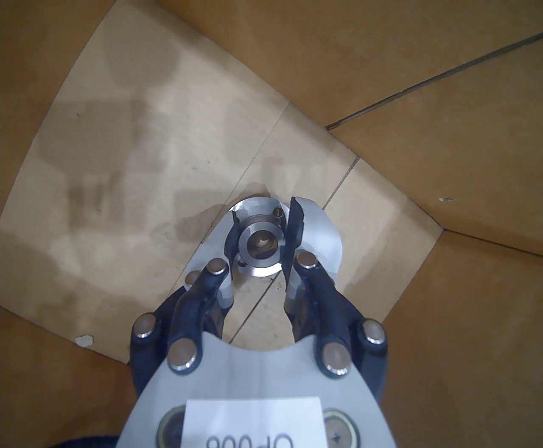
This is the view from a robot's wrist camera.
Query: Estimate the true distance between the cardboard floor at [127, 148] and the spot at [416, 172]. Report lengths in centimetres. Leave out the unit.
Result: 17.7
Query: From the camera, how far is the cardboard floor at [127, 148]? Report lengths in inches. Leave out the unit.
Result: 4.8
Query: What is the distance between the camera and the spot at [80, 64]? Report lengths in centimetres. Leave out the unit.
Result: 10.9
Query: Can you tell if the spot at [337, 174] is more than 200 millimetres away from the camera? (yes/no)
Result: no
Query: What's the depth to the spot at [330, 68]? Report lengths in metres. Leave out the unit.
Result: 0.086
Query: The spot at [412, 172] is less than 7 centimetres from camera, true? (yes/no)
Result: no
